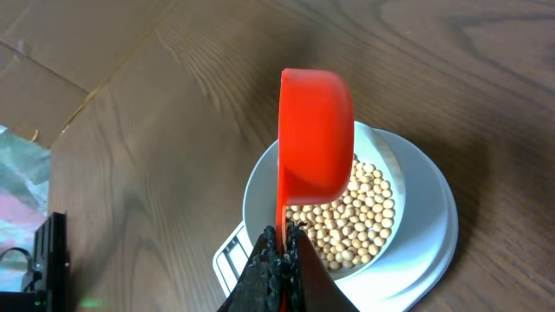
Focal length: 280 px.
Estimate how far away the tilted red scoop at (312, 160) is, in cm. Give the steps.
True size ~ 2.7 cm
Endpoints: (278, 160), (351, 162)
Size in the image = sqrt((351 - 278)**2 + (162 - 160)**2) = 73 px
Distance from the camera = focal length * true size / size in the image = 280 * 2.7 / 73 = 10.4 cm
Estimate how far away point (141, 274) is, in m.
0.375
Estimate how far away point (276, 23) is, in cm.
47.0
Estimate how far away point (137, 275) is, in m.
0.379
